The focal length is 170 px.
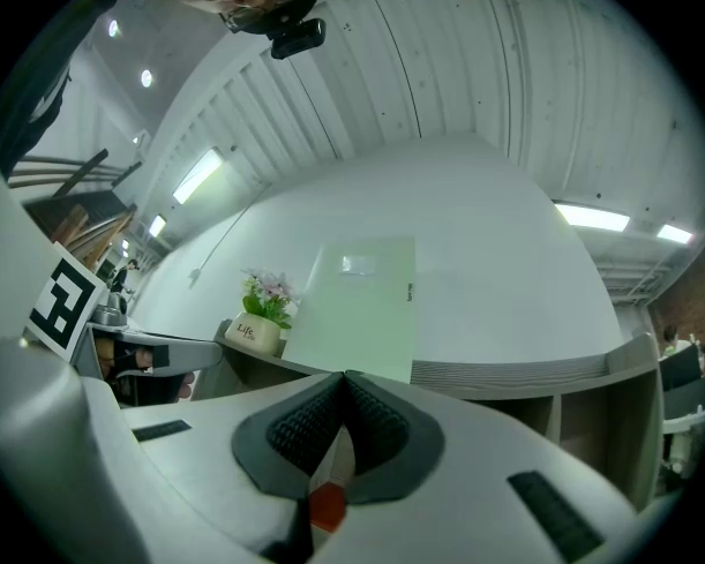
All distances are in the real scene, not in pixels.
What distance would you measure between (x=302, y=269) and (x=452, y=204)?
61.2 centimetres

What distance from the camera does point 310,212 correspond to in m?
0.89

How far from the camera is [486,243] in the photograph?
1.396 ft

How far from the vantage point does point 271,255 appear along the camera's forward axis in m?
0.77

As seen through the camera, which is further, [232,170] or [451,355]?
[232,170]

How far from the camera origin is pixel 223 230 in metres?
1.36

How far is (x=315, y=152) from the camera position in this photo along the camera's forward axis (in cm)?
138.0

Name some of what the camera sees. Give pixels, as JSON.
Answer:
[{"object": "folder", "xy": [358, 302]}]

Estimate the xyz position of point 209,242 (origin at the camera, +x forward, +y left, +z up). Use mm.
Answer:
(1327, 1336, 365)

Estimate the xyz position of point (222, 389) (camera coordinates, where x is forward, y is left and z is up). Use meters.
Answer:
(0.346, 0.337, -0.282)

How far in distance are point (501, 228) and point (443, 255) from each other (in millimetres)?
220

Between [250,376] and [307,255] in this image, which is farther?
[307,255]

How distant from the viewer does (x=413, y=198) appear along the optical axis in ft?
2.18

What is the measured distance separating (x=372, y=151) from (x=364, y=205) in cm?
87.6

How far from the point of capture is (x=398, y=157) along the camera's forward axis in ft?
3.29

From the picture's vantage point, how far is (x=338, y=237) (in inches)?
26.77

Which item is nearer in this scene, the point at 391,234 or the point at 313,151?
the point at 391,234

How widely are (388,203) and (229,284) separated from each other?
86.4cm
